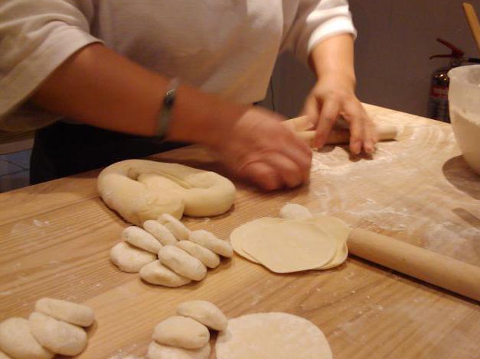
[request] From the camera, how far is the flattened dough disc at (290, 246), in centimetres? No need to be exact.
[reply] 101 centimetres
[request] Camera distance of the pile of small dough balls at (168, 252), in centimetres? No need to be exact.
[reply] 93 centimetres
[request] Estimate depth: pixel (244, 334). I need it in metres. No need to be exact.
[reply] 0.87 metres
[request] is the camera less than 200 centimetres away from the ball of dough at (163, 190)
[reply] yes
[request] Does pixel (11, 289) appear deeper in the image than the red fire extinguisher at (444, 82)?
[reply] no
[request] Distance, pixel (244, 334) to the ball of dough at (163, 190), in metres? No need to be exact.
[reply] 0.29 metres
